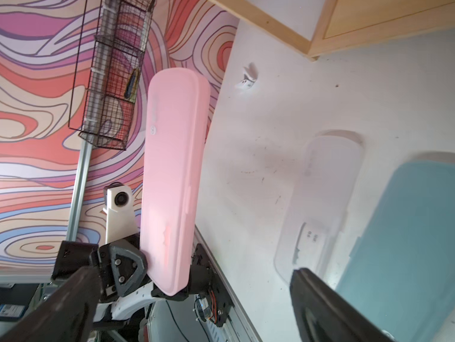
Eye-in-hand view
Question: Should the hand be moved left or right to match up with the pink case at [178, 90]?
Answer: Left.

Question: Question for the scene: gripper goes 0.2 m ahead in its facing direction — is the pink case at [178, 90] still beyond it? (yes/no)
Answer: No.

